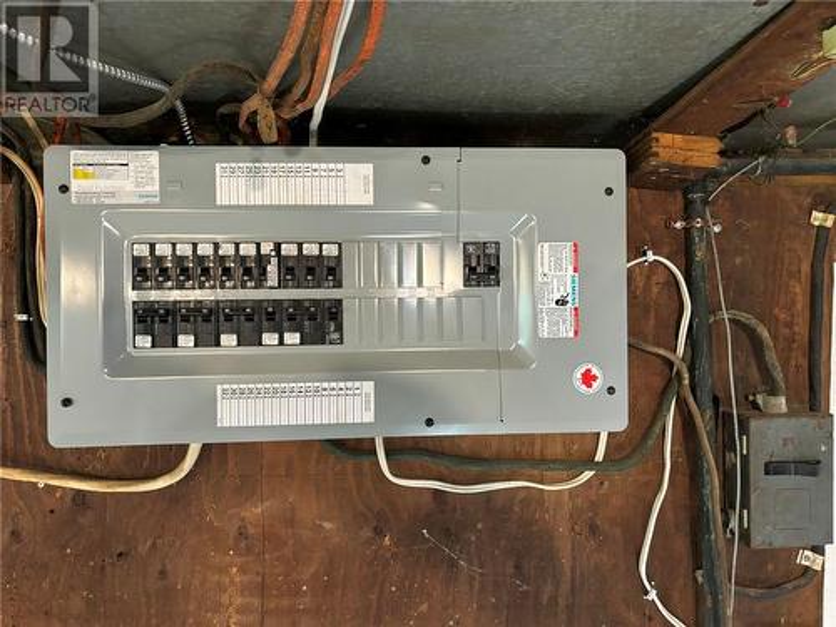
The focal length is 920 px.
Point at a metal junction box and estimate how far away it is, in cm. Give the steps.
Position in the image: (331, 293)
Opposite edges: (50, 298), (622, 288)
Apparent size = √((622 − 50)² + (298 − 288)²) = 572 px
Real size ≈ 69.5 cm
Distance = focal length × real size / apparent size = 920 × 69.5 / 572 = 111.8 cm
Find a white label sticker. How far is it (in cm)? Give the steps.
Position in the image: (296, 403)
Opposite edges: (218, 405), (373, 402)
Apparent size = √((373 − 218)² + (405 − 402)²) = 155 px
Real size ≈ 18.9 cm
Distance = focal length × real size / apparent size = 920 × 18.9 / 155 = 112.2 cm
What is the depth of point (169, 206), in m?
1.091
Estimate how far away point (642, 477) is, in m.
1.374
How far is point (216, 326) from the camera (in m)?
1.106
